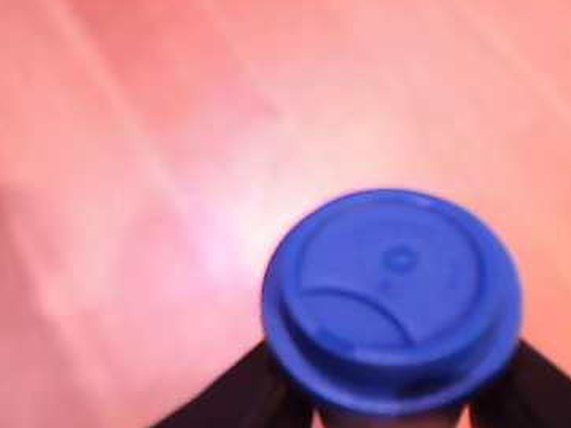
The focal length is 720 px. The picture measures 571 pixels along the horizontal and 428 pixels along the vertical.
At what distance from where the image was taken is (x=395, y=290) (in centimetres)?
9.4

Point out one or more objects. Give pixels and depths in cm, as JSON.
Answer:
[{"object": "coffee capsule", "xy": [393, 296], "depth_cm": 9.4}]

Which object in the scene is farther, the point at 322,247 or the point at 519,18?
the point at 519,18

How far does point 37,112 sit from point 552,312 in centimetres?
18.4

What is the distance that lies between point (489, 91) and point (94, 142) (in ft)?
0.462

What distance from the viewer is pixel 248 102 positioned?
25.7 cm

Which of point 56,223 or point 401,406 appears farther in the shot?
point 56,223

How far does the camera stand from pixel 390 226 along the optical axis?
0.332 ft

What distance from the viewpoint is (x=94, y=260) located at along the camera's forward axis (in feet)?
0.751

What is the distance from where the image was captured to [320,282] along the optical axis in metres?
0.096

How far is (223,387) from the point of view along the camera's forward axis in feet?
0.328

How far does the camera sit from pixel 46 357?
0.704 ft

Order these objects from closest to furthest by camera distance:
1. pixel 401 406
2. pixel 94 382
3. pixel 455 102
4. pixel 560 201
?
pixel 401 406 → pixel 94 382 → pixel 560 201 → pixel 455 102

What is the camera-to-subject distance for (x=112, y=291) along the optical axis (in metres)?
0.224

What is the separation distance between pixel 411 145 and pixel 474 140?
0.075ft

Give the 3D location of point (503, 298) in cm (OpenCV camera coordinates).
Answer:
(2.9, 1.1, 9.4)

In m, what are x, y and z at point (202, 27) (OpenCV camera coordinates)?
(-0.031, -0.071, 0.275)
